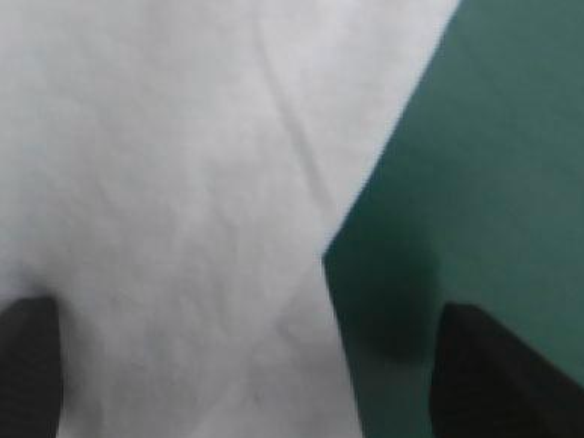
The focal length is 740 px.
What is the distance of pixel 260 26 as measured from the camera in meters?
0.10

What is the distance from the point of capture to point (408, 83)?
114 mm

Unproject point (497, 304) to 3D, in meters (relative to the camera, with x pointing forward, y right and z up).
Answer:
(0.131, 0.034, -0.014)

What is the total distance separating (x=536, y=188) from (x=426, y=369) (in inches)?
1.42

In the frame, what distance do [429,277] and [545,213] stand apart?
0.02 metres

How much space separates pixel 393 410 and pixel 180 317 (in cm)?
4.3

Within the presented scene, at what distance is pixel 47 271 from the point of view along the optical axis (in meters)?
0.11

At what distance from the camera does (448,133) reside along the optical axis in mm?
118

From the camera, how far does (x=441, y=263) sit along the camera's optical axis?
0.414 ft

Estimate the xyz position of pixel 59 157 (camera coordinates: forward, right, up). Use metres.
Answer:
(0.107, -0.034, 0.009)

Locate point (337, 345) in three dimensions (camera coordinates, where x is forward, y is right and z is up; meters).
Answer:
(0.128, 0.007, -0.021)

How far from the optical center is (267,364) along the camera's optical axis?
12.6 cm

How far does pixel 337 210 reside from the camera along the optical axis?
119 millimetres

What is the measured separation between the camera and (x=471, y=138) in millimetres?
119

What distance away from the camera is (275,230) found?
11.6 cm

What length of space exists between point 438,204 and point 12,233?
6.7 cm

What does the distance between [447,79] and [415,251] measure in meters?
0.03

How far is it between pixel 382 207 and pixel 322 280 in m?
0.01
